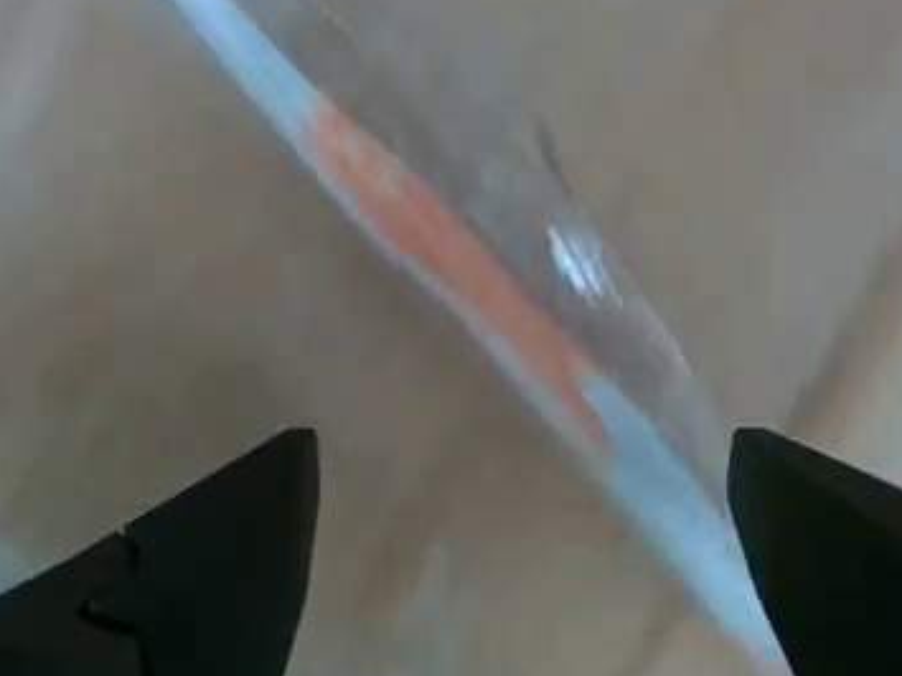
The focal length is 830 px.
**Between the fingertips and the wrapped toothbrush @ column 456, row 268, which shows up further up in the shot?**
The wrapped toothbrush @ column 456, row 268.

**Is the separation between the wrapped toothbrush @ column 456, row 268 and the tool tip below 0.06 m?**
Yes.

